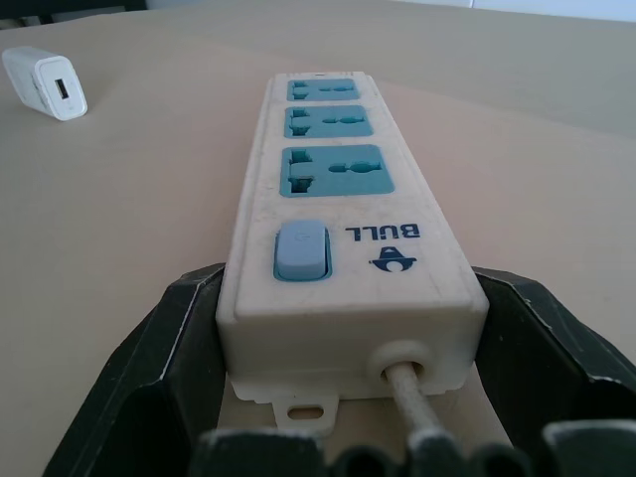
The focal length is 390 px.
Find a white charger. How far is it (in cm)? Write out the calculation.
Pixel: (44, 82)
Opposite edges: (30, 48), (62, 120)
Apparent span = √((62 − 30)² + (120 − 48)²) = 79 px
True span ≈ 4.5 cm
Distance = focal length × true span / apparent span = 390 × 4.5 / 79 = 22.2 cm
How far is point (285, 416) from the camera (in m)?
0.086
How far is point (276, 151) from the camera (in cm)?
12.4
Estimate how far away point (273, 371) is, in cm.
7.8
